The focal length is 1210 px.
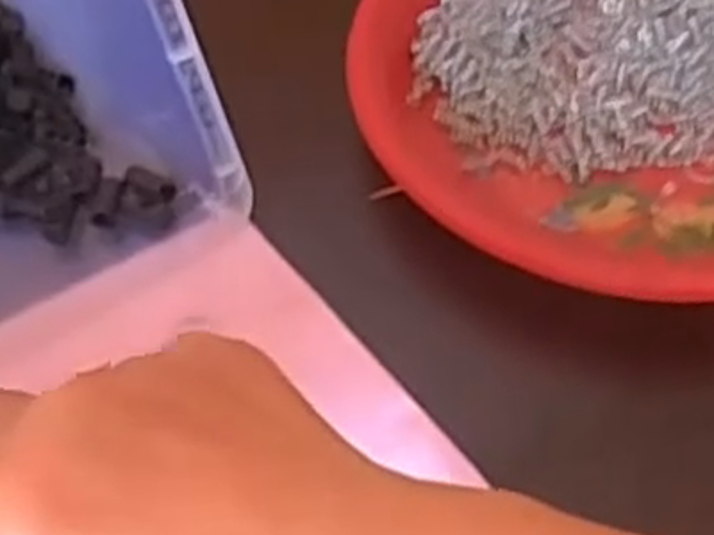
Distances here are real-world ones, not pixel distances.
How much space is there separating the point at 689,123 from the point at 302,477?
0.249 m

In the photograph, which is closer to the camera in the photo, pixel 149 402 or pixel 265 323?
pixel 149 402

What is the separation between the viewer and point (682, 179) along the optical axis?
436mm

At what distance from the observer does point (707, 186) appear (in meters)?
0.434

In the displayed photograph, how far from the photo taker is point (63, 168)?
0.465m

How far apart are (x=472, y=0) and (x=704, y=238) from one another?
5.76 inches

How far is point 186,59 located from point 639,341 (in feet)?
0.570

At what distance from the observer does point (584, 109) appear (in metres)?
0.457

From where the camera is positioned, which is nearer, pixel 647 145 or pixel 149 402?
pixel 149 402

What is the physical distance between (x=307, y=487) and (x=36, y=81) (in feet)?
0.907

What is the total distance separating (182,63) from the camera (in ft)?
1.326

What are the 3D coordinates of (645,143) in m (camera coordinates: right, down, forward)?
(0.108, -0.047, 0.446)

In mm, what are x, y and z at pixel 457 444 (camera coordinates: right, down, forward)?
(31, 55, 373)

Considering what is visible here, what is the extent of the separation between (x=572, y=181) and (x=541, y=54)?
0.064 meters

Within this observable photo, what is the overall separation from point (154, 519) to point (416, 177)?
0.202m

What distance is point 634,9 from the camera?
491mm

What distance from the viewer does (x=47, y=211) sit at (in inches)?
17.78

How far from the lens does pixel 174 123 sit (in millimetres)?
434

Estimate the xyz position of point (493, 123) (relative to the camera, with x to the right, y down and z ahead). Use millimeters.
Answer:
(52, -54, 460)

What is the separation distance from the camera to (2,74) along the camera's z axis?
0.491 meters
